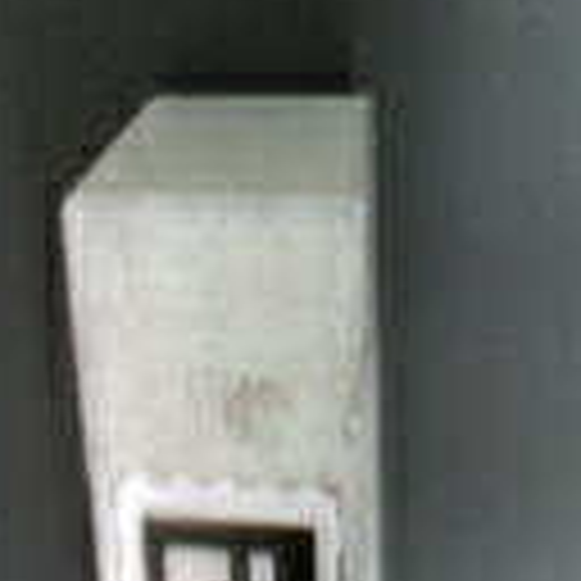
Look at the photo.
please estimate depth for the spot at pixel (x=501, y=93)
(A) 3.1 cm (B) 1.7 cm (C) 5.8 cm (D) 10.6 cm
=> D
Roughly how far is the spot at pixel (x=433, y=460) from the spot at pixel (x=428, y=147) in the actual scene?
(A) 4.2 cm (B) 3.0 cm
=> B
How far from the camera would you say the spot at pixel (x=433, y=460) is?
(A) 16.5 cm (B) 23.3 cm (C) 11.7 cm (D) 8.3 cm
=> C
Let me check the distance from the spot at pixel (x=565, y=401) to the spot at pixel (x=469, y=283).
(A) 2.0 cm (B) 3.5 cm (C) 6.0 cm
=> A
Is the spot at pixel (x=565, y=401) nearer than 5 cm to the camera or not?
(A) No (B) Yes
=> A
